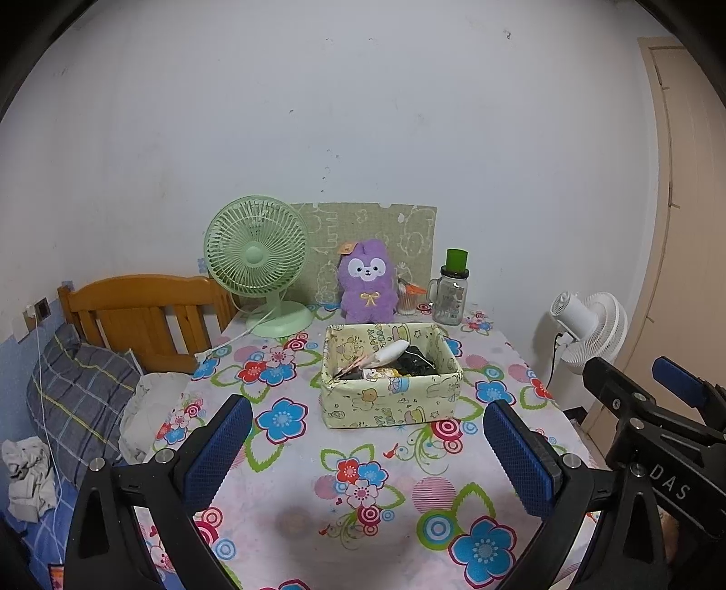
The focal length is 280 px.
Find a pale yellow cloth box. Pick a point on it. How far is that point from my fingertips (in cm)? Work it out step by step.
Where the fingertips would meet: at (365, 390), depth ≈ 13.1 cm
Pale yellow cloth box: at (384, 400), depth ≈ 36.9 cm
Ahead = object depth - fingertip depth = 36.9 - 13.1 = 23.8 cm
Right of the fingertips ≈ 2.6 cm
Down from the fingertips ≈ 7.8 cm
Total distance = sqrt(ahead^2 + right^2 + down^2) = sqrt(23.8^2 + 2.6^2 + 7.8^2) = 25.2 cm
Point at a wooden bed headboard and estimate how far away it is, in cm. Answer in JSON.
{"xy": [129, 304], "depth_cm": 71.2}
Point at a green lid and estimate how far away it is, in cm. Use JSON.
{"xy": [454, 257], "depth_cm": 63.5}
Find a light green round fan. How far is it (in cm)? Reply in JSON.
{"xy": [255, 240], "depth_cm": 49.1}
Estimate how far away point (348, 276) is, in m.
0.679
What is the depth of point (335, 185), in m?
0.660
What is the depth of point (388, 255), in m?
0.756
